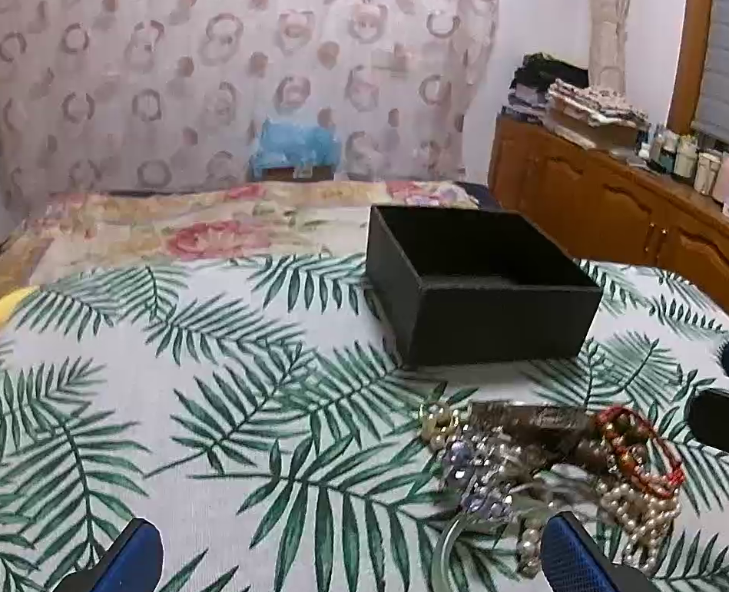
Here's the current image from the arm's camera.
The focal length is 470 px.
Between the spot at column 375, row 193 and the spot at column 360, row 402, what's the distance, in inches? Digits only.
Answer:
50.2
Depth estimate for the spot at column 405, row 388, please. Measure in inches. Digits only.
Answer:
10.5
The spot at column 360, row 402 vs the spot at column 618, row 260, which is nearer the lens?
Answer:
spot at column 360, row 402
